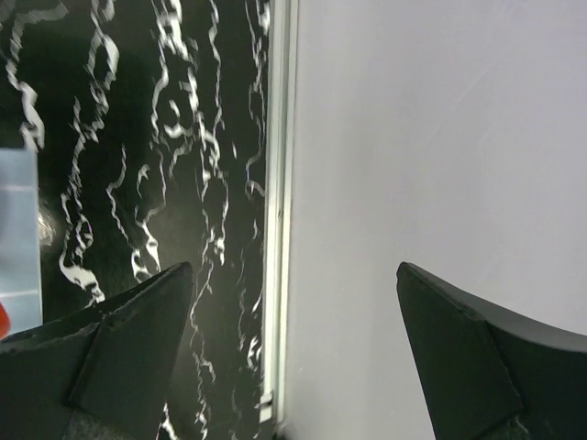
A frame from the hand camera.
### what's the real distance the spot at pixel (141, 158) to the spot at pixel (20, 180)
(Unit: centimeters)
9.1 cm

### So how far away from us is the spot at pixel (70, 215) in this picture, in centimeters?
29.5 cm

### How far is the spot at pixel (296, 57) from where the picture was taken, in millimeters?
405 mm

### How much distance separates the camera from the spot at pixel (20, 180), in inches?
10.8 in

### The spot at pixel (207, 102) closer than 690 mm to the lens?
Yes

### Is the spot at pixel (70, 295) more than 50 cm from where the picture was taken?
No

